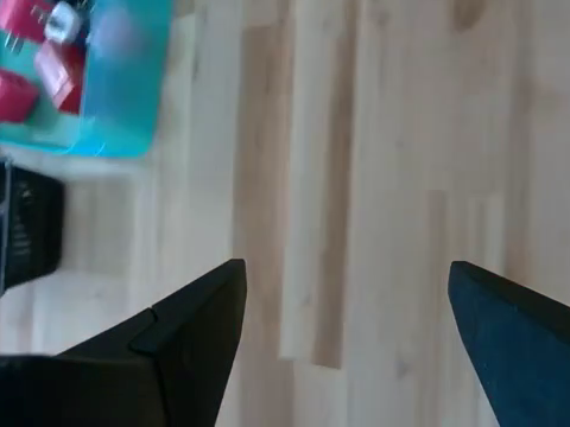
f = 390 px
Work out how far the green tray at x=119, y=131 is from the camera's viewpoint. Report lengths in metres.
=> Maybe 0.286 m.
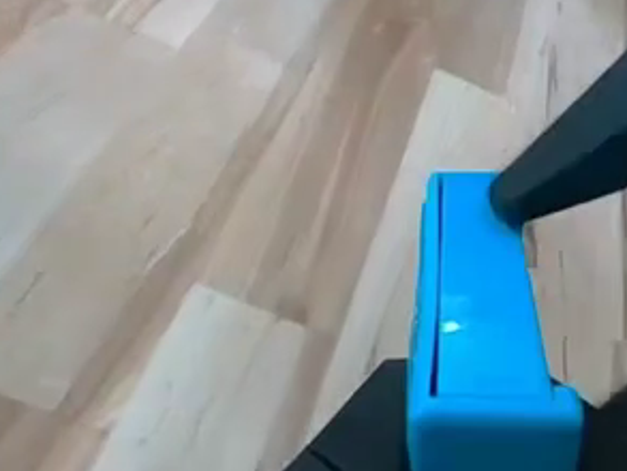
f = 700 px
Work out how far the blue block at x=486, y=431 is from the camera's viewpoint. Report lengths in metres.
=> Maybe 0.066 m.
